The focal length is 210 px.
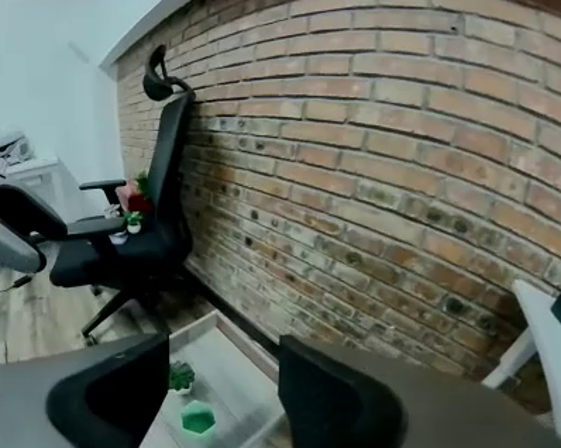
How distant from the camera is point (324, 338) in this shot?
71.5 cm

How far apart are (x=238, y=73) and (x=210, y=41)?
0.738ft

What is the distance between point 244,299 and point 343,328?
45.4 cm

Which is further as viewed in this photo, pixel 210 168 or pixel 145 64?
pixel 210 168

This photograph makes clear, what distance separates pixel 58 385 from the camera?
2.3cm

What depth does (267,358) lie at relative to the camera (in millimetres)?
486

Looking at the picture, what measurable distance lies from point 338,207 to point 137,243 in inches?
29.65

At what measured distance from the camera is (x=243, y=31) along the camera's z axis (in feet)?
1.872

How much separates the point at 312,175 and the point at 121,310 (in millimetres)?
1114

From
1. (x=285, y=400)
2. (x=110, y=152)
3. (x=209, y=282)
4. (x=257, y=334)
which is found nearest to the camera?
(x=285, y=400)

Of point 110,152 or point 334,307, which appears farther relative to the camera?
point 110,152

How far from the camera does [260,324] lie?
91.0 centimetres

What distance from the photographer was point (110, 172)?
1.444 m

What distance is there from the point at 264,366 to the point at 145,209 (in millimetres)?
1036

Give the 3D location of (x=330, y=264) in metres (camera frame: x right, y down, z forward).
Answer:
(0.149, 0.117, 0.637)

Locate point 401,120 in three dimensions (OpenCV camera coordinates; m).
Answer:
(0.274, -0.224, 0.442)

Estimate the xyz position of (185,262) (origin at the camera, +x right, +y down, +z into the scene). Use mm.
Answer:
(-565, 236, 1184)

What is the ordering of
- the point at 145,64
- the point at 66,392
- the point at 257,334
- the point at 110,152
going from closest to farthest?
the point at 66,392
the point at 145,64
the point at 257,334
the point at 110,152

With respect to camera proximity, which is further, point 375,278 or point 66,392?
point 375,278

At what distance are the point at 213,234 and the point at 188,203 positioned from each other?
0.752 ft

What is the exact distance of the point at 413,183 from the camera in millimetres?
464

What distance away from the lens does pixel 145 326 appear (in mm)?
843

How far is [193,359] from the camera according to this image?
19.03 inches
